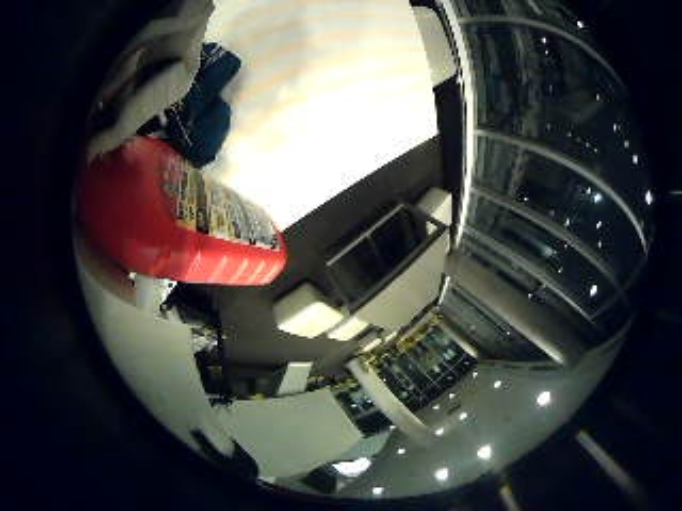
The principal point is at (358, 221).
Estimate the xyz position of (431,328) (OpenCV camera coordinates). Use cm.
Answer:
(269.3, 446.8, 505.3)

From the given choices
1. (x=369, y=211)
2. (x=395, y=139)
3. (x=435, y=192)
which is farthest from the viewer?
(x=435, y=192)

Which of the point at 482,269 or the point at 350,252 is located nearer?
the point at 350,252

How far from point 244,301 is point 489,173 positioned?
367.1cm

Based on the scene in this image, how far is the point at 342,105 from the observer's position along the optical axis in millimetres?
367

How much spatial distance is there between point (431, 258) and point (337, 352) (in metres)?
3.29

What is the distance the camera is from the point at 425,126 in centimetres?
56.5

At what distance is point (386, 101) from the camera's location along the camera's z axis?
1.400ft

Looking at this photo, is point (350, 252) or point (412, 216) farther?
point (412, 216)

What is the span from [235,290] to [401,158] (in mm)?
1888

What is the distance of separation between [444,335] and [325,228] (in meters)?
6.96

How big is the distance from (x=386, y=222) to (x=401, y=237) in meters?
0.45

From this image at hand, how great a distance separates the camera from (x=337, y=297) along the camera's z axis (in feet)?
5.99

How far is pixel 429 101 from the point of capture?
20.20 inches

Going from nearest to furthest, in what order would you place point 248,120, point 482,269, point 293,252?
point 248,120, point 293,252, point 482,269

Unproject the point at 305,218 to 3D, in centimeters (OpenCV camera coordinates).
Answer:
(-42.2, 3.3, 116.7)

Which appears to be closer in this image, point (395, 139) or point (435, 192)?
point (395, 139)

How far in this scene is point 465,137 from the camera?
141.3 cm

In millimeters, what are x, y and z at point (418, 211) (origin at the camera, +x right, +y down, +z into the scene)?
(499, -17, 1367)

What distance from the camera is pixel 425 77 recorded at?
45.1 cm

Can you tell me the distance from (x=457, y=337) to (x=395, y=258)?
564.7 cm

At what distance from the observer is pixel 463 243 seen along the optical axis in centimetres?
308.1

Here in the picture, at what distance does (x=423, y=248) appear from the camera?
114.0 centimetres
